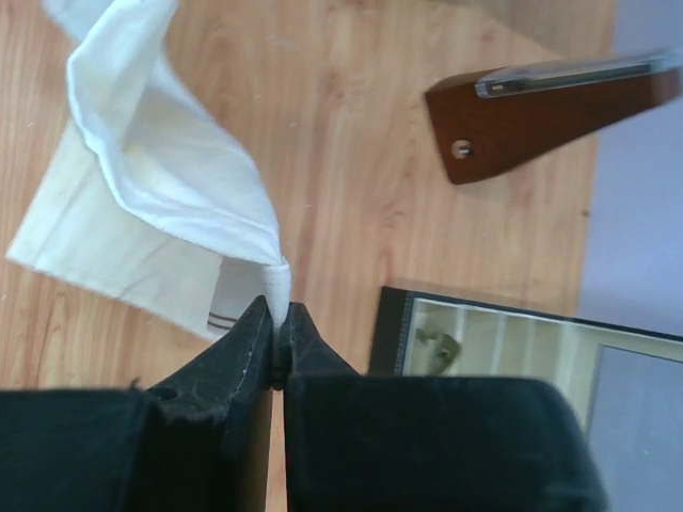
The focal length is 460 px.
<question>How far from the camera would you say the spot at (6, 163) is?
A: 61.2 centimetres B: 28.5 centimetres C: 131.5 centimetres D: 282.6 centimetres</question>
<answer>B</answer>
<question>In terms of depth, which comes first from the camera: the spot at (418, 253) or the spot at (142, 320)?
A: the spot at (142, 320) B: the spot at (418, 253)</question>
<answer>A</answer>
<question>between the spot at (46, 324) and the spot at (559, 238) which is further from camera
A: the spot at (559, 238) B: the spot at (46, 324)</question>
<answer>A</answer>
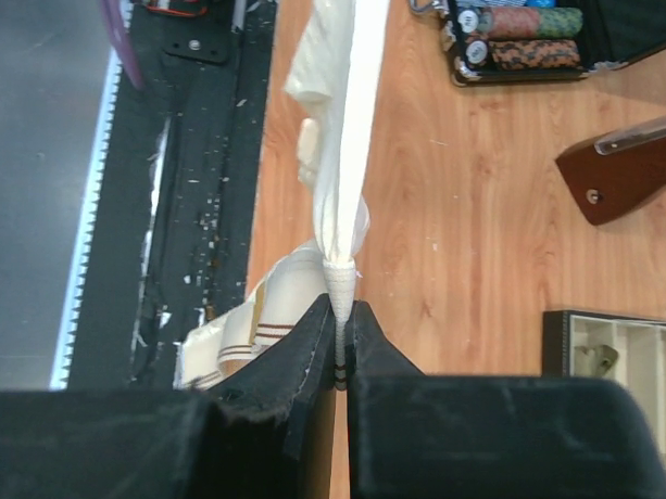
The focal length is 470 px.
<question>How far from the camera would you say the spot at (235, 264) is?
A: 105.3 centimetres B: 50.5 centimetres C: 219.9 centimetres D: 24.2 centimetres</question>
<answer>B</answer>
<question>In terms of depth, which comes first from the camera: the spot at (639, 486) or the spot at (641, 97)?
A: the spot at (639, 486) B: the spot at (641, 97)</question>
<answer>A</answer>
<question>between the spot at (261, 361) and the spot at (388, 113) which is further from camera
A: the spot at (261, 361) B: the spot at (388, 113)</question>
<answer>B</answer>
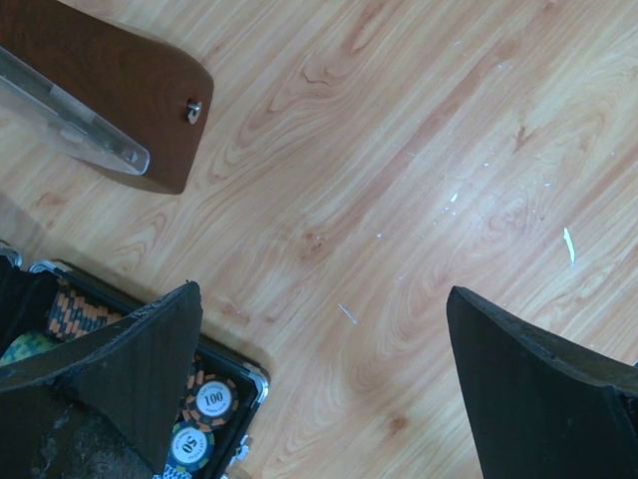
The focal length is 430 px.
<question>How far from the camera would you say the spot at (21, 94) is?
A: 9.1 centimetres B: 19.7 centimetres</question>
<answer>B</answer>
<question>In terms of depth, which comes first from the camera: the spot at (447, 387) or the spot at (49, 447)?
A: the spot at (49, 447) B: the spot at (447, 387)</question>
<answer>A</answer>
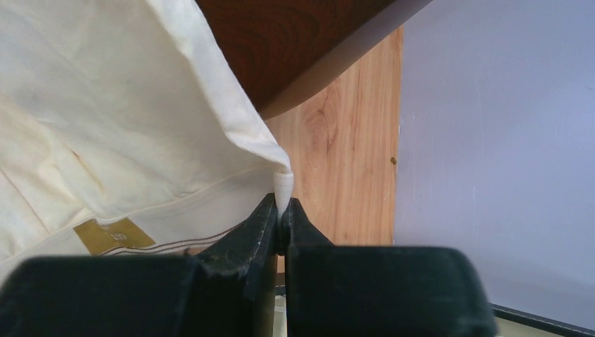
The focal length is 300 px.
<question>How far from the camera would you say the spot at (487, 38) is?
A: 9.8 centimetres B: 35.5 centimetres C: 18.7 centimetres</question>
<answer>B</answer>
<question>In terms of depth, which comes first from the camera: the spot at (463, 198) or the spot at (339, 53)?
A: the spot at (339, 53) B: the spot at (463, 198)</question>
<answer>A</answer>
